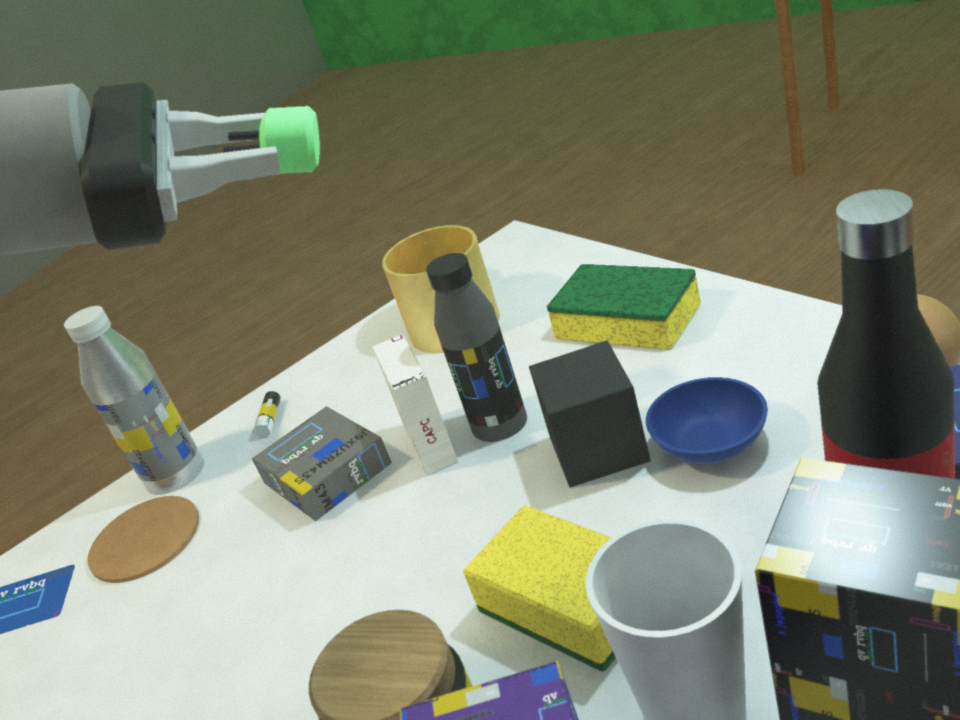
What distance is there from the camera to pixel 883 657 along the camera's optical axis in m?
0.35

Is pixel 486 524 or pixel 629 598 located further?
pixel 486 524

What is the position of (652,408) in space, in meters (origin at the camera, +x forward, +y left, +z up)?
(0.671, -0.119, -0.033)

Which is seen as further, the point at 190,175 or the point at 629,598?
the point at 629,598

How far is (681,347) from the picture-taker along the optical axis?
76.6 centimetres

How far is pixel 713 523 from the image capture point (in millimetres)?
604

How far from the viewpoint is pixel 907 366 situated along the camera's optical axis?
0.43m

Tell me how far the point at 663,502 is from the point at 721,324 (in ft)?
0.67

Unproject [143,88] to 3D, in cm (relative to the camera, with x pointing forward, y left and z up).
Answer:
(48.4, 16.7, 13.5)

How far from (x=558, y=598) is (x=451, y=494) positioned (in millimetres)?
173

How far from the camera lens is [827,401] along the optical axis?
45.8cm

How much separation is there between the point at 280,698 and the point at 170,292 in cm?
235.1

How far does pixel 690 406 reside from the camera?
0.68m

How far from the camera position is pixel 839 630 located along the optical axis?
1.149ft

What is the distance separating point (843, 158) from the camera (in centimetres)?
233.4

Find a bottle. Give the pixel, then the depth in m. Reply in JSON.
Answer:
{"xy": [134, 404], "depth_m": 0.748}

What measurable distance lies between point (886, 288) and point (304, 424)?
480 mm

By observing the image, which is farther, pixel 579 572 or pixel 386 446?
pixel 386 446

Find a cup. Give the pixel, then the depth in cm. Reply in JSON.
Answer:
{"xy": [673, 595], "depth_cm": 48.7}
